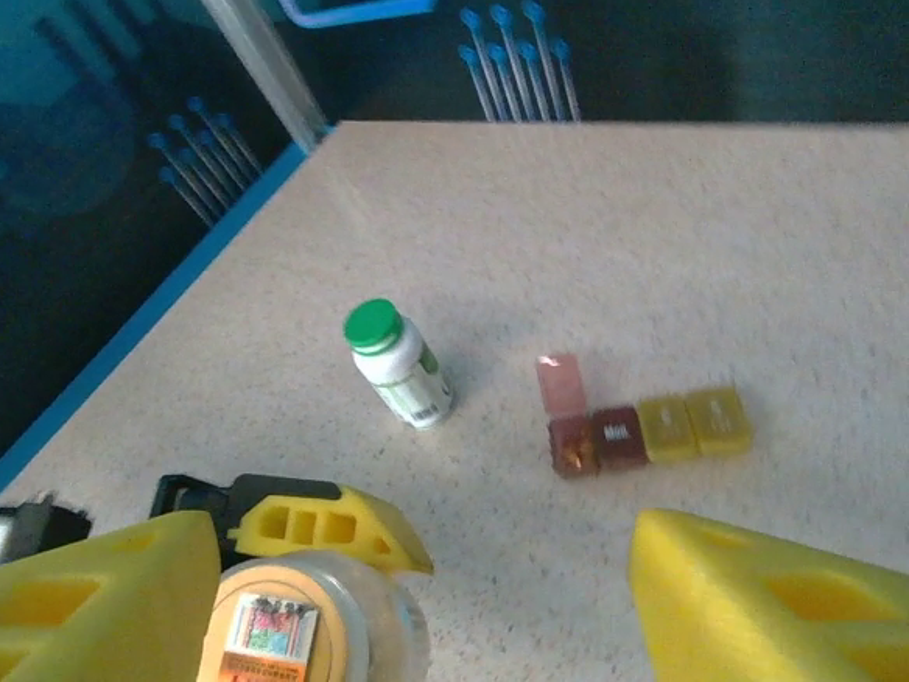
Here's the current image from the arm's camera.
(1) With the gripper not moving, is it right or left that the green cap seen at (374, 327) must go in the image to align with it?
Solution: right
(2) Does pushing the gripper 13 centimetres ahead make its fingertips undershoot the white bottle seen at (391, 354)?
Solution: yes
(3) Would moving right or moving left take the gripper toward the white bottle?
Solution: left
